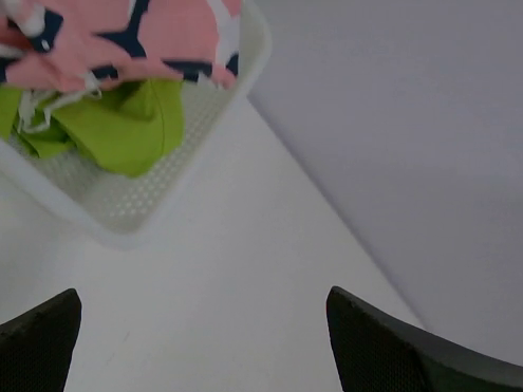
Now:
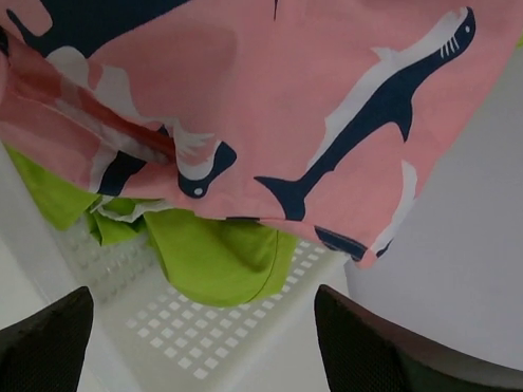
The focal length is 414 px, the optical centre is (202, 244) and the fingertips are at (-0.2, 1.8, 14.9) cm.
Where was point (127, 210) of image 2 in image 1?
[41, 119]
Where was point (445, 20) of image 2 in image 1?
out of view
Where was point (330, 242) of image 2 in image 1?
[184, 70]
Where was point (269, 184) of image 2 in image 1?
[106, 36]
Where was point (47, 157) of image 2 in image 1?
out of view
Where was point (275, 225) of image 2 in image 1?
[131, 69]
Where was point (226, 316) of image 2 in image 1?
[156, 175]
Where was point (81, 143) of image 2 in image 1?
out of view
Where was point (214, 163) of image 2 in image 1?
[45, 22]
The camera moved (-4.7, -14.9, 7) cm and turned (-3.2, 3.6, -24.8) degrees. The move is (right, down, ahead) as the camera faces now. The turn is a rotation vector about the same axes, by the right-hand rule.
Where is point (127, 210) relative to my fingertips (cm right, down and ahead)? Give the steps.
Same point in image 1: (41, 119)
Lens distortion: small
Corrected for the turn = (41, 119) rotated by (3.2, -3.6, 24.8) degrees = (83, 26)
Disparity in y = 26 - 210 = -184 px
Pixels from centre = 26 - 244 = -218 px
Depth = (focal length × move down - pixels from centre × move ahead) / disparity = (414 × (-14.9) - (-218) × 7) / (-184) = (-6168.6 - (-1526)) / (-184) = -4642.6 / (-184) = 25.2 cm
Right of the camera = (x - centre x) × depth / focal length = (127 - 202) × 25.2 / 414 = -4.6 cm
Down from the camera = (y - centre y) × depth / focal length = (210 - 244) × 25.2 / 414 = -2.1 cm
Offset = (right, down, depth) - fingertips = (-4.6, -2.1, 25.2) - (-0.2, 1.8, 14.9) = (-4.4, -3.9, 10.3) cm
If I closed now, would that point be between the fingertips? no
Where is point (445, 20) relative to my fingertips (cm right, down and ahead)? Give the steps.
Same point in image 1: out of view, so can't triangulate
Estimated depth ≈ 19.6 cm
Right of the camera ≈ 11.7 cm
Down from the camera ≈ -10.8 cm
Offset = (right, down, depth) - fingertips = (11.7, -10.8, 19.6) - (-0.2, 1.8, 14.9) = (11.9, -12.6, 4.7) cm
If I closed now, would that point be between the fingertips? no
